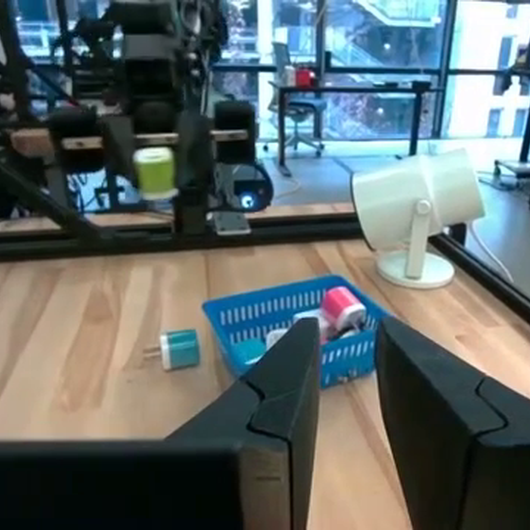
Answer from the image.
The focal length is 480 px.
Taken left-right from the claw, the blue tray at (252, 314) is located 68 mm to the left.
In the pointing direction, the distance still to close between the jaws and the blue tray at (252, 314) is 324 mm.
